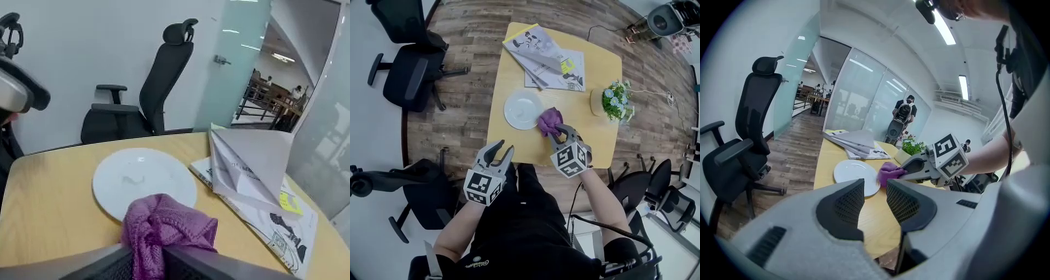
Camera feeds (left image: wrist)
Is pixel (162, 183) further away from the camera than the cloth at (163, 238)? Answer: Yes.
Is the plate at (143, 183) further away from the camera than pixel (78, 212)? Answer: Yes.
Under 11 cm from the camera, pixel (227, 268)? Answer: Yes.
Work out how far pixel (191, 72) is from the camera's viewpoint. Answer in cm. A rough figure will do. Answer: 152 cm.
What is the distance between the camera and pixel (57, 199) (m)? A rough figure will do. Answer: 0.14 m.
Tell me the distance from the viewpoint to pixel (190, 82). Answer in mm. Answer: 1570 mm.
